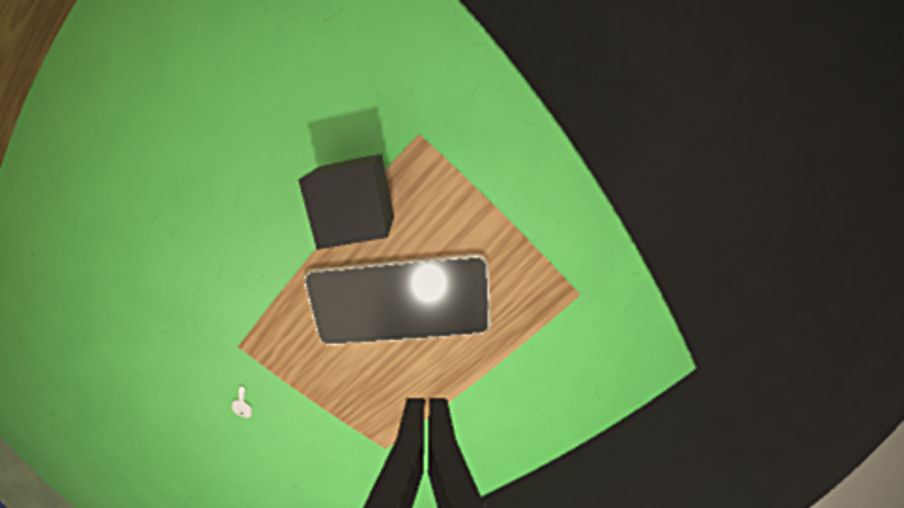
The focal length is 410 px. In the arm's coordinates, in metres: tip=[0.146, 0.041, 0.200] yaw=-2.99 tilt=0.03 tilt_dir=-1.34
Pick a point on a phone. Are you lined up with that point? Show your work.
Phone: at (400, 299)
Going straight down, the gripper lands at: (431, 215)
Offset right in the image ≈ -0.024 m
Offset up in the image ≈ -0.073 m
Image right, in the arm's axes = (cos(yaw), sin(yaw)) = (cos(-2.99), sin(-2.99)) = (-0.989, -0.151)
Image up, in the arm's axes = (-sin(yaw), cos(yaw)) = (0.151, -0.989)
Move = offset right × image right + offset up × image up = -0.024 × (-0.989, -0.151) + (-0.073) × (0.151, -0.989) = (0.013, 0.076) m
Target = tip + move = (0.146, 0.041) + (0.013, 0.076) = (0.159, 0.117) m
Length of the move = √(0.013² + 0.076²) = 0.077 m
Lined up (within 0.02 m)? 0.077 ≥ 0.02, so no
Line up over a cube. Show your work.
Cube: at (348, 202)
Going straight down, the gripper lands at: (431, 215)
Offset right in the image ≈ -0.056 m
Offset up in the image ≈ 0.023 m
Image right, in the arm's axes = (cos(yaw), sin(yaw)) = (cos(-2.99), sin(-2.99)) = (-0.989, -0.151)
Image up, in the arm's axes = (-sin(yaw), cos(yaw)) = (0.151, -0.989)
Move = offset right × image right + offset up × image up = -0.056 × (-0.989, -0.151) + 0.023 × (0.151, -0.989) = (0.059, -0.014) m
Target = tip + move = (0.146, 0.041) + (0.059, -0.014) = (0.205, 0.027) m
Length of the move = √(0.059² + (-0.014)²) = 0.061 m
Lined up before moving (within 0.02 m)? 0.061 ≥ 0.02, so no
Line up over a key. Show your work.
Key: at (241, 406)
Going straight down, the gripper lands at: (431, 215)
Offset right in the image ≈ -0.208 m
Offset up in the image ≈ -0.219 m
Image right, in the arm's axes = (cos(yaw), sin(yaw)) = (cos(-2.99), sin(-2.99)) = (-0.989, -0.151)
Image up, in the arm's axes = (-sin(yaw), cos(yaw)) = (0.151, -0.989)
Move = offset right × image right + offset up × image up = -0.208 × (-0.989, -0.151) + (-0.219) × (0.151, -0.989) = (0.173, 0.248) m
Target = tip + move = (0.146, 0.041) + (0.173, 0.248) = (0.319, 0.289) m
Length of the move = √(0.173² + 0.248²) = 0.302 m
Lined up before moving (within 0.02 m)? 0.302 ≥ 0.02, so no
